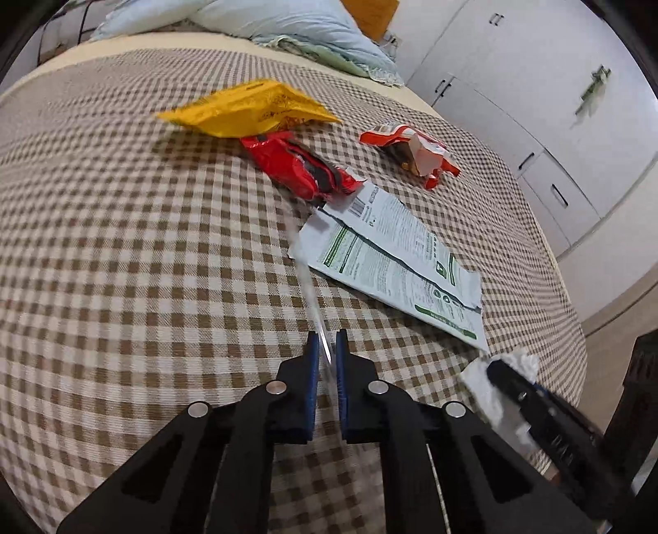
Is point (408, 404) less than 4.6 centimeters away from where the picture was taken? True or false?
False.
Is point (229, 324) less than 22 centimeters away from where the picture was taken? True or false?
True.
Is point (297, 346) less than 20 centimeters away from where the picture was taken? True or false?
True.
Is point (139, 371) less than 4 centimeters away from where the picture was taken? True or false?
False.
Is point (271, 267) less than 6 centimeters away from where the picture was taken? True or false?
False.
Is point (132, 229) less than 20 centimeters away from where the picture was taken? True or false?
True.
